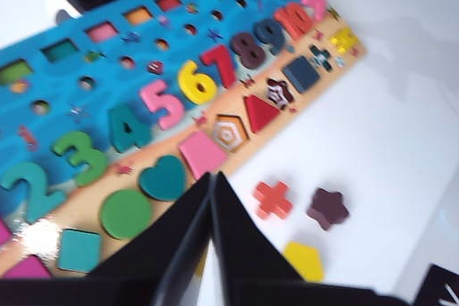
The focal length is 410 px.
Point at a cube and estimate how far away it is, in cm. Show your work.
Pixel: (300, 74)
Endpoints: (292, 61), (311, 87)
Span in the image = √((311 − 292)² + (87 − 61)²) = 32 px
True span ≈ 3.5 cm
Depth = focal length × true span / span in the image = 410 × 3.5 / 32 = 44.8 cm
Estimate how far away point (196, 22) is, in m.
0.428
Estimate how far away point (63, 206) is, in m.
0.325
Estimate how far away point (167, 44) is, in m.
0.410
